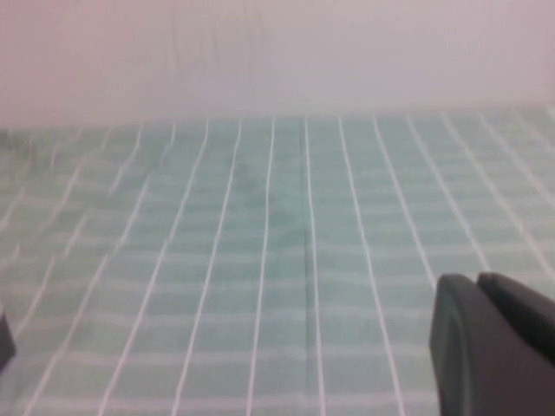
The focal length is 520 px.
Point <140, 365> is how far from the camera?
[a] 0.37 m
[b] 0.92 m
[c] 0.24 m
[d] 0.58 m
[a] 0.37 m
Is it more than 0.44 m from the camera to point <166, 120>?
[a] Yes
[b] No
[a] Yes
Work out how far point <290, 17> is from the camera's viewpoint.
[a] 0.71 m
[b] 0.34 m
[a] 0.71 m
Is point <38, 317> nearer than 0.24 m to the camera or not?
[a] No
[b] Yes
[a] No
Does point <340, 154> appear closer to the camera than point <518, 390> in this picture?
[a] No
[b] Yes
[a] No
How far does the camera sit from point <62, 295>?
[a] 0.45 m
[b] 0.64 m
[a] 0.45 m
